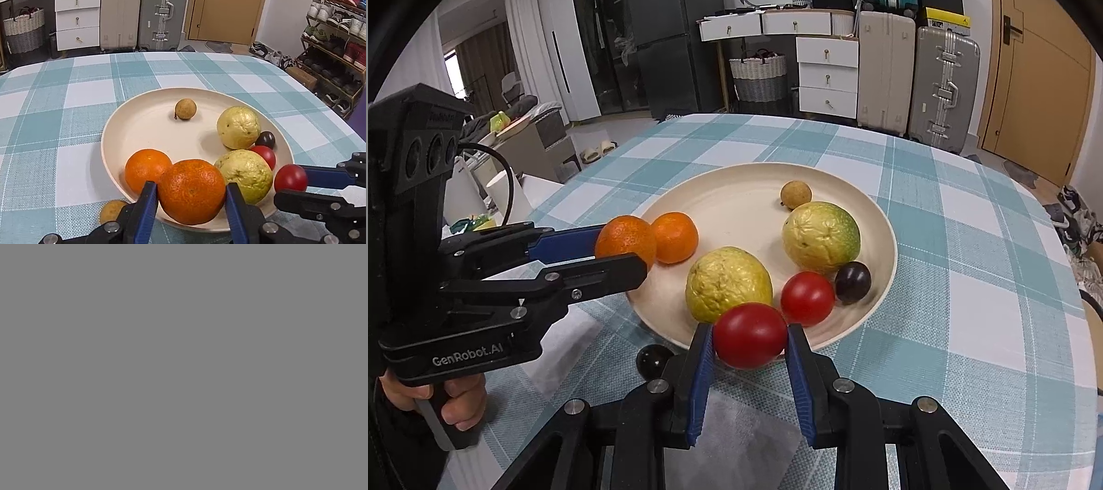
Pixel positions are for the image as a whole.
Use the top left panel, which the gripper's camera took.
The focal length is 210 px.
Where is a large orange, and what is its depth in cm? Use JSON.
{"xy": [192, 190], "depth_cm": 11.3}
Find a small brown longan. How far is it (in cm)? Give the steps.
Location: (185, 109)
Endpoints: (174, 109), (197, 109)
Span in the image = 197 - 174 = 23 px
Real span ≈ 3.0 cm
Distance = focal length · real span / span in the image = 210 · 3.0 / 23 = 27.4 cm
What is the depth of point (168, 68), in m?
0.422
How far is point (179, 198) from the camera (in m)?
0.113
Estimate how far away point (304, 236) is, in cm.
17.9
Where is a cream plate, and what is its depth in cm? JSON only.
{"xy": [142, 131], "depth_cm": 25.7}
